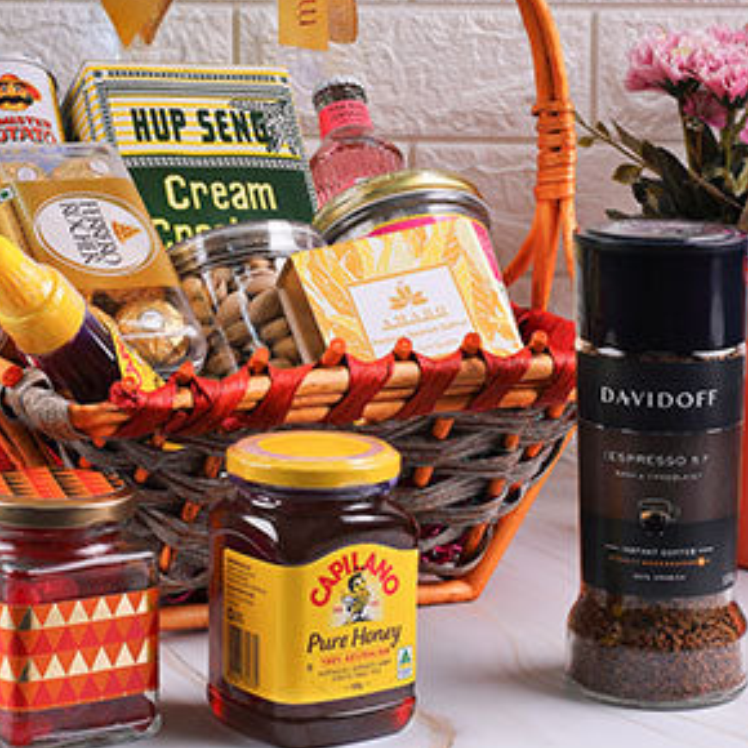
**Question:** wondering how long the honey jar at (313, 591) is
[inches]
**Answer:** My estimate is 4 in.

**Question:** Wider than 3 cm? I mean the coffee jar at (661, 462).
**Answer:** Yes

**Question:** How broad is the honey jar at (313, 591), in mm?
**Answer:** Around 74 mm across.

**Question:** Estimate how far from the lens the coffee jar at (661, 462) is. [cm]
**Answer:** Approximately 94 cm.

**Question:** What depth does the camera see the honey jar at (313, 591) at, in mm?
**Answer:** 896 mm from the camera.

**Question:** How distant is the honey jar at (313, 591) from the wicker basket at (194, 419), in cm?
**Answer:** I get 10 cm.

